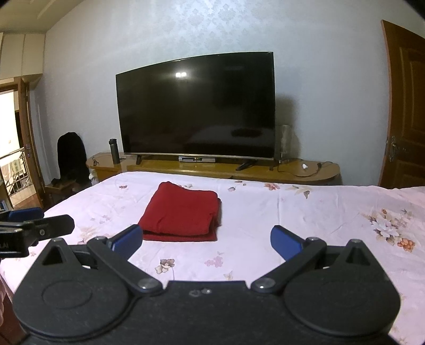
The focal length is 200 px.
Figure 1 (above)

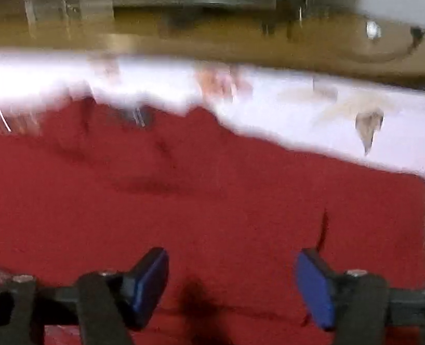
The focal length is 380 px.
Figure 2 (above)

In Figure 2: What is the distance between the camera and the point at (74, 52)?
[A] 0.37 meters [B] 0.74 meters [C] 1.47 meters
B
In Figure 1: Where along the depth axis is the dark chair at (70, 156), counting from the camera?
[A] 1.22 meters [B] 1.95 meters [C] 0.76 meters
B
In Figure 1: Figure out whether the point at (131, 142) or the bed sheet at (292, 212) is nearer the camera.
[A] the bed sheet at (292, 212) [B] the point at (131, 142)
A
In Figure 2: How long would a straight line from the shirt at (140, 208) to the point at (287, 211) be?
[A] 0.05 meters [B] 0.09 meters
B
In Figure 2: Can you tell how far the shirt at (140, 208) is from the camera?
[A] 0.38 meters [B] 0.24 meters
B
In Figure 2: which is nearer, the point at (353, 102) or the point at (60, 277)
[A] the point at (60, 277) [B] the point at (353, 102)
A
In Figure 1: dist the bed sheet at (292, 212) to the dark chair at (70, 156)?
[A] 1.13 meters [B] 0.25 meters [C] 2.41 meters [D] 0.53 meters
C
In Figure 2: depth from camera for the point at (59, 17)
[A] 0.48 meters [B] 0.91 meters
B
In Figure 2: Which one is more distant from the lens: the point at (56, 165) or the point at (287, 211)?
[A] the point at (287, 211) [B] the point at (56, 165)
B
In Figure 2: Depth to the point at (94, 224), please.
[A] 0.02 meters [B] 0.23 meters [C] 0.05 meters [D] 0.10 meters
B
